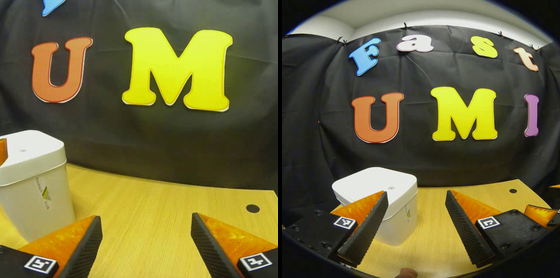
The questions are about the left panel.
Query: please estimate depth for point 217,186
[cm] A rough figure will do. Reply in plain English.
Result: Maybe 73 centimetres.
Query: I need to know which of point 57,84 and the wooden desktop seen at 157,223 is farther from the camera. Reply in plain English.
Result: That's point 57,84.
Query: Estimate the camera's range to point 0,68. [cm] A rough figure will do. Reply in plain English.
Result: 78 centimetres, roughly.
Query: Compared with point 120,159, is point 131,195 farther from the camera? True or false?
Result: false
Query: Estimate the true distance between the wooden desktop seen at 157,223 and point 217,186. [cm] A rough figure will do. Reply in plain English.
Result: About 35 centimetres apart.
